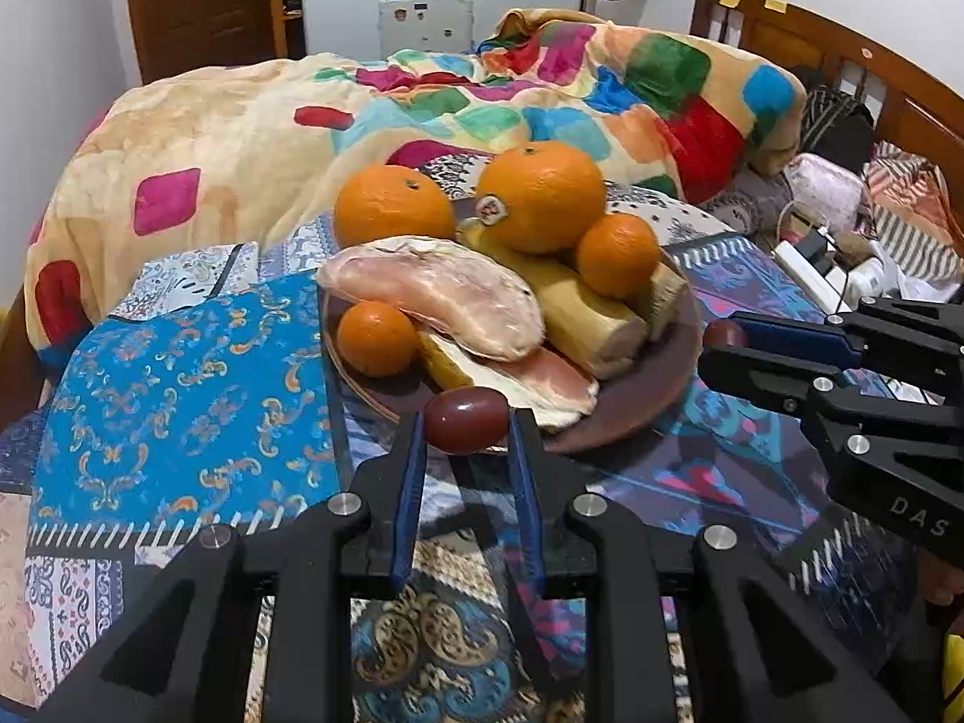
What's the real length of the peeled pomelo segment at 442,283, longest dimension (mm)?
Around 96 mm, longest side.
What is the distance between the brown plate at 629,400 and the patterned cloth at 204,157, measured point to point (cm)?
52 cm
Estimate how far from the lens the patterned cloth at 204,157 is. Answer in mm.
Depth: 432 mm.
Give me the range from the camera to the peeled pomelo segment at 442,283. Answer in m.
About 0.19 m from the camera.
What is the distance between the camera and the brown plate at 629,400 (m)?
About 0.17 m.
